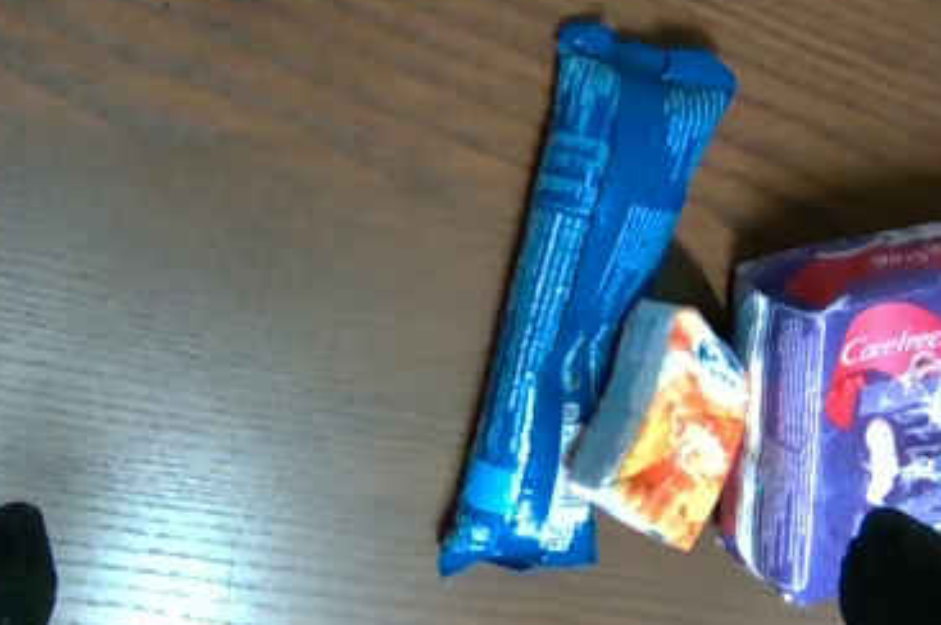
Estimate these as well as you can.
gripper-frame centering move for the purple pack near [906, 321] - Right by 15.7 centimeters / down by 6.9 centimeters
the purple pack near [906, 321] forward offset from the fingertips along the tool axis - 17.2 centimeters
